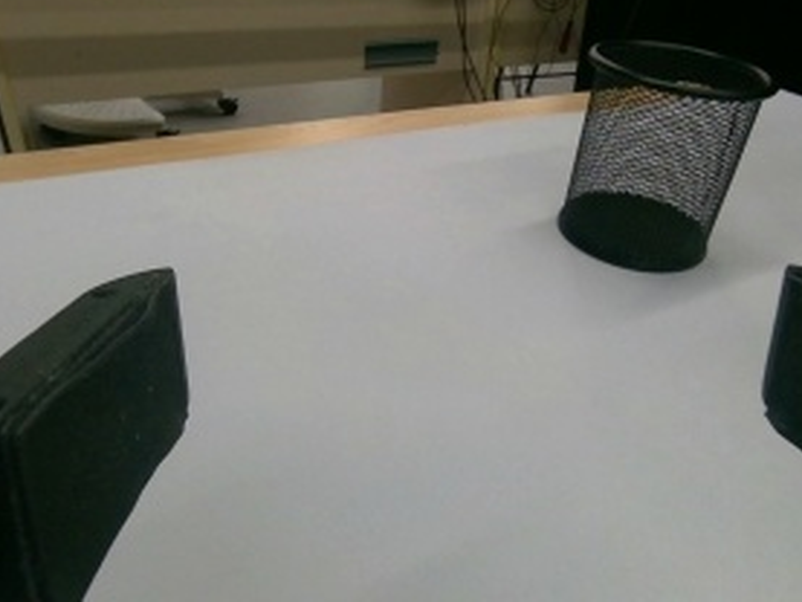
the cup at (676, 99) actual length (m): 0.13
the cup at (676, 99) real width (m): 0.08
